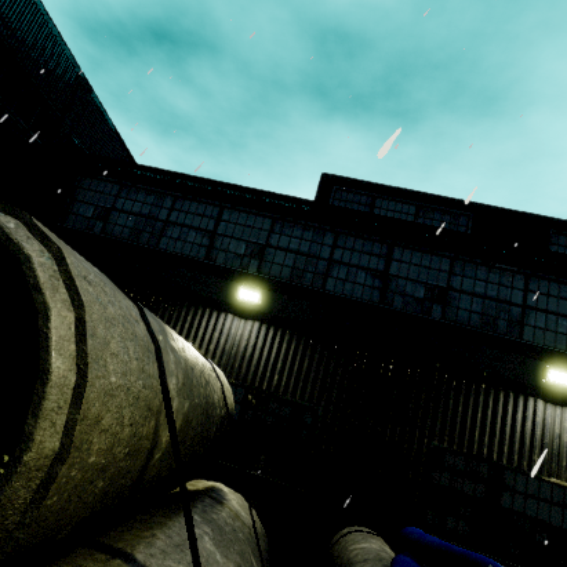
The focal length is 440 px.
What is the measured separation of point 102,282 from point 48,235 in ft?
1.59

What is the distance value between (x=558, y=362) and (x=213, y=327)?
21.6 ft

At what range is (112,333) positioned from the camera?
90.4 inches

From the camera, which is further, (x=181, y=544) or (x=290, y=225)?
(x=290, y=225)

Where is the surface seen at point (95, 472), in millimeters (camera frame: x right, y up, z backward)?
(-953, -949, -2177)

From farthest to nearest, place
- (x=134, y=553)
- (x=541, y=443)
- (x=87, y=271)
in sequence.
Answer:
1. (x=541, y=443)
2. (x=134, y=553)
3. (x=87, y=271)

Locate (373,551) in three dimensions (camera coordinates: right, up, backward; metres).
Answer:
(1.17, -3.65, -6.40)

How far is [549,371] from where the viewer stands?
344 inches

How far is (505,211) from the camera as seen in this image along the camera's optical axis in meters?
13.2

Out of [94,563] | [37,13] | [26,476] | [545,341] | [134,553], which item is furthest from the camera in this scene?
[37,13]

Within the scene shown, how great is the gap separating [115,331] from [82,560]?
1.54 meters

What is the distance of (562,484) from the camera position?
8.48 metres

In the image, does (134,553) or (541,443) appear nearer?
(134,553)

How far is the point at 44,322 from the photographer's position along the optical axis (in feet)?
6.14

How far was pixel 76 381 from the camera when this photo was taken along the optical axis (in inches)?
75.0

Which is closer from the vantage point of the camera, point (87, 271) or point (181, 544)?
point (87, 271)

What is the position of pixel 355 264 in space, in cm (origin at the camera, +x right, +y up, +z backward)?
(148, 43, -974)

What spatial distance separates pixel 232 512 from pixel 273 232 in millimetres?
5966

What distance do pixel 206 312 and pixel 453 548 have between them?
583 cm

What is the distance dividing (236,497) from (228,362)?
297 centimetres

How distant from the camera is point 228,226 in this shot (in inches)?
396

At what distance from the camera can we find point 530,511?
8.35 metres

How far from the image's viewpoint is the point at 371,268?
971 cm
